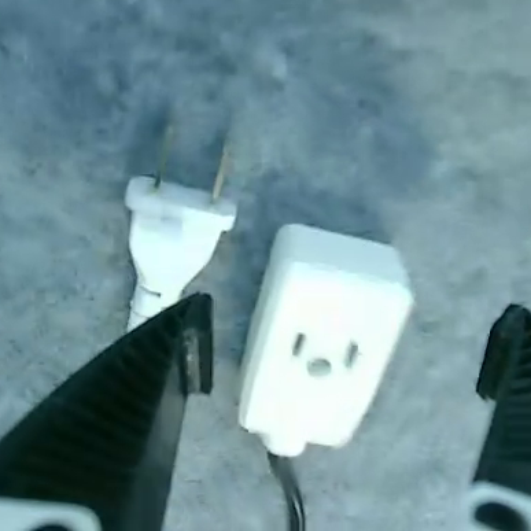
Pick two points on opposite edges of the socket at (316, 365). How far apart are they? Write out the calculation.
Actual size: about 5.6 cm
Endpoints: (291, 456), (353, 237)
Size in pixels = sqrt((353 - 291)^2 + (456 - 237)^2) = 228 px
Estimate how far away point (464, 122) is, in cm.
13.8
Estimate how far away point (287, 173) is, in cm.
14.0
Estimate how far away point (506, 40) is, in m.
0.13
